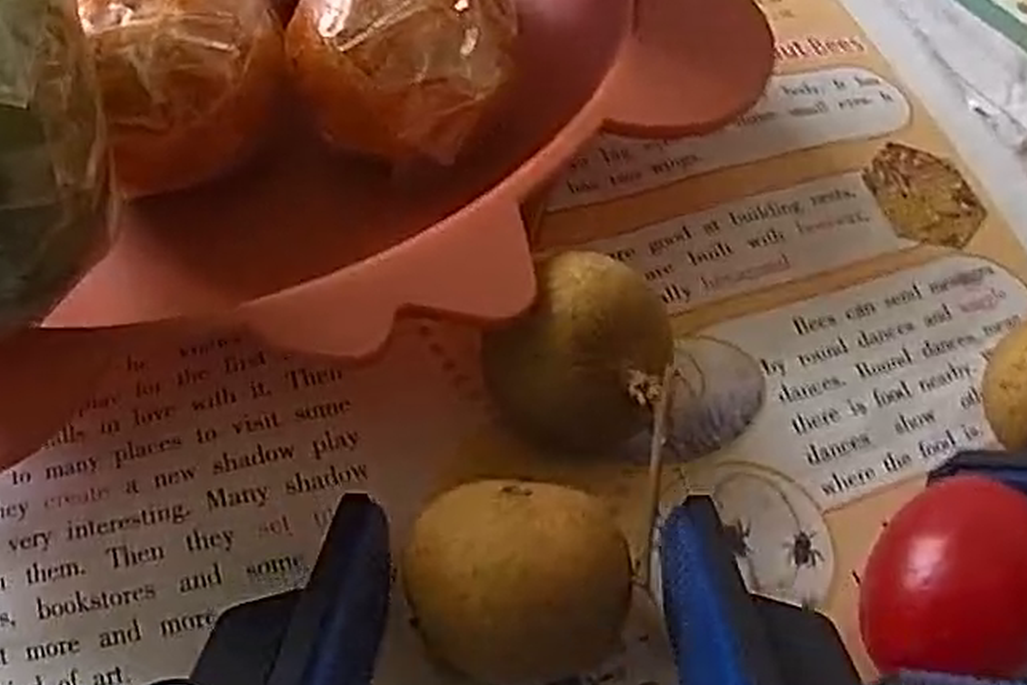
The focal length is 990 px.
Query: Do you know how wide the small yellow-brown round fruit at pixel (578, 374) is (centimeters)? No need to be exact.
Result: 2 centimeters
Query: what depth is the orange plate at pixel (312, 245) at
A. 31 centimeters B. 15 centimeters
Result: B
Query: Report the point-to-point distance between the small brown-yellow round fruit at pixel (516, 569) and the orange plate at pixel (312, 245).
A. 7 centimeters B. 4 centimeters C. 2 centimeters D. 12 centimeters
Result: A
